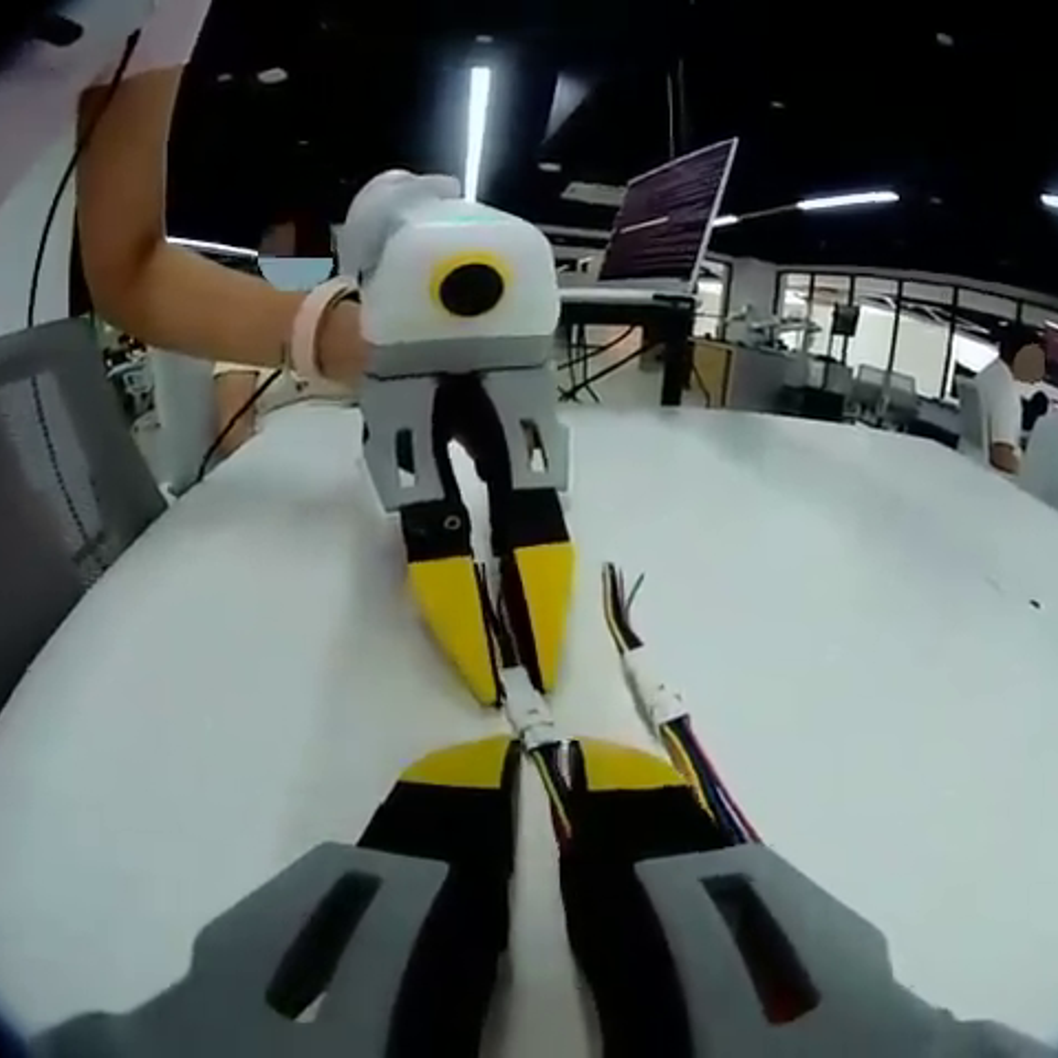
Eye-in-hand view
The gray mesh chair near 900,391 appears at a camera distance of one hundred fifty-two inches.
